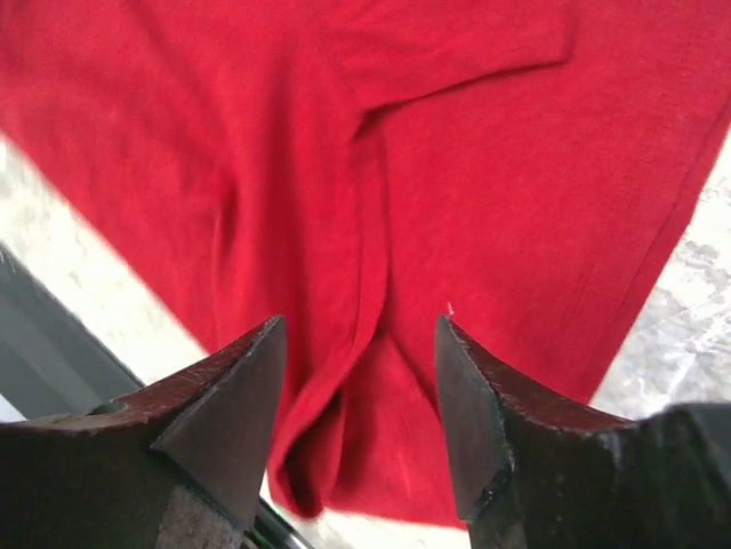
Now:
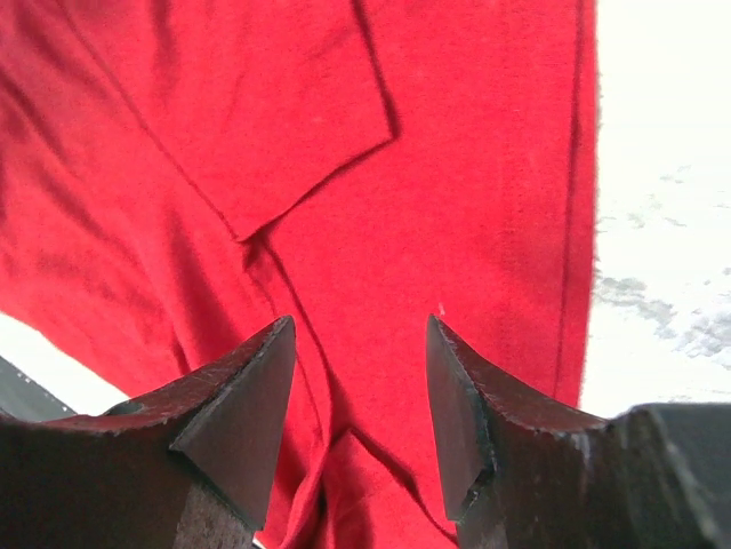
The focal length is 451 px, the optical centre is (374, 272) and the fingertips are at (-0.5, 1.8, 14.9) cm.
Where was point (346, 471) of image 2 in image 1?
[370, 374]
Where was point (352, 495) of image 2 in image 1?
[369, 398]
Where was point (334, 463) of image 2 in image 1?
[360, 362]
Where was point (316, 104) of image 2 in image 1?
[502, 4]
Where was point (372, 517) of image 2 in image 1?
[382, 423]
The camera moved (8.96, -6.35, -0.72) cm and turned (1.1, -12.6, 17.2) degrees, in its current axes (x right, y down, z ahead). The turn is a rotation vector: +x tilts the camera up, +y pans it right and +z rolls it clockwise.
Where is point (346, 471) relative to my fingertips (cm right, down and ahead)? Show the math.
Match in image 1: (370, 374)
Lens distortion: small
Corrected for the turn = (370, 374) rotated by (-1.1, 12.6, -17.2) degrees = (503, 368)
Shift in x = 503 - 346 = 157 px
Pixels from centre = 503 - 374 = 129 px
Depth = (focal length * move right - pixels from centre * move ahead) / shift = (451 * 8.96 - 129 * (-0.72)) / 157 = (4040.96 - (-92.88)) / 157 = 4133.84 / 157 = 26.3 cm
Right of the camera = (x - centre x) * depth / focal length = (346 - 374) * 26.3 / 451 = -1.6 cm
Down from the camera = (y - centre y) * depth / focal length = (471 - 272) * 26.3 / 451 = 11.6 cm
From the fingertips = (right, down, depth) - fingertips = (-1.6, 11.6, 26.3) - (-0.5, 1.8, 14.9) = (-1.1, 9.8, 11.4) cm
If I closed now, would that point be between the fingertips? no
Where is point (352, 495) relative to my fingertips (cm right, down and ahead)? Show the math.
Match in image 1: (369, 398)
Lens distortion: small
Corrected for the turn = (369, 398) rotated by (-1.1, 12.6, -17.2) degrees = (509, 392)
Shift in x = 509 - 352 = 157 px
Pixels from centre = 509 - 374 = 135 px
Depth = (focal length * move right - pixels from centre * move ahead) / shift = (451 * 8.96 - 135 * (-0.72)) / 157 = (4040.96 - (-97.2)) / 157 = 4138.16 / 157 = 26.4 cm
Right of the camera = (x - centre x) * depth / focal length = (352 - 374) * 26.4 / 451 = -1.3 cm
Down from the camera = (y - centre y) * depth / focal length = (495 - 272) * 26.4 / 451 = 13.1 cm
From the fingertips = (right, down, depth) - fingertips = (-1.3, 13.1, 26.4) - (-0.5, 1.8, 14.9) = (-0.8, 11.3, 11.5) cm
If I closed now, would that point be between the fingertips? no
